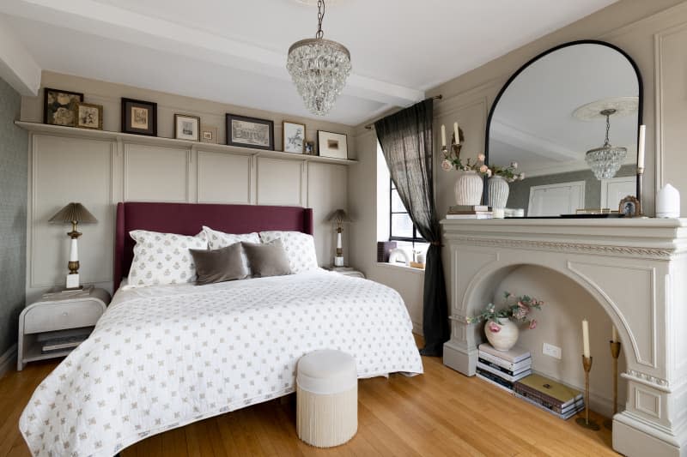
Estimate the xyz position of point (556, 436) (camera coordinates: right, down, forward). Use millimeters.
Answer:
(1250, 1222, 1904)

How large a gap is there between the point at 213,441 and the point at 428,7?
2975 mm

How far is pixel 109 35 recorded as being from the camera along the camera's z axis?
2.24 meters

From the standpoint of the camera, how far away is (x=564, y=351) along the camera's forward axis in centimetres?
235

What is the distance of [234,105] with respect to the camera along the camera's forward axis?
3855 mm

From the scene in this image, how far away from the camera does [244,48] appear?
258cm

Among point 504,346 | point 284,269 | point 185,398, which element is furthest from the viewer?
point 284,269

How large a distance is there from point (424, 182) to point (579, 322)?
5.71 feet

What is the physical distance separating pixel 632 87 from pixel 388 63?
174cm

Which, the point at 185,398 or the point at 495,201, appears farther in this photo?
the point at 495,201

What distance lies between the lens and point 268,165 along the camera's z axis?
407cm

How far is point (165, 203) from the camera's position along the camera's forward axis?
3.45m

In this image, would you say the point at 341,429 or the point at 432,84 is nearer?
the point at 341,429

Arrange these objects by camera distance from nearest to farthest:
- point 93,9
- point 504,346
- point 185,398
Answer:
1. point 185,398
2. point 93,9
3. point 504,346

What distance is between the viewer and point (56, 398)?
1498mm

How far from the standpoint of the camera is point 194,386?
1736 mm

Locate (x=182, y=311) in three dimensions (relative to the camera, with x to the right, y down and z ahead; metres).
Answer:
(-0.95, 0.49, 1.92)

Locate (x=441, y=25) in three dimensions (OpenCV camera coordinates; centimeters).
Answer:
(70, -146, 233)

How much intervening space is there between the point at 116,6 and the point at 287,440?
9.61ft

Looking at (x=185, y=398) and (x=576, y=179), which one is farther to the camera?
(x=576, y=179)

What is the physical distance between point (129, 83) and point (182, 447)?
331cm

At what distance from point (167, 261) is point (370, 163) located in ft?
8.67

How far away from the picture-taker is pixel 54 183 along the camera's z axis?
3061mm
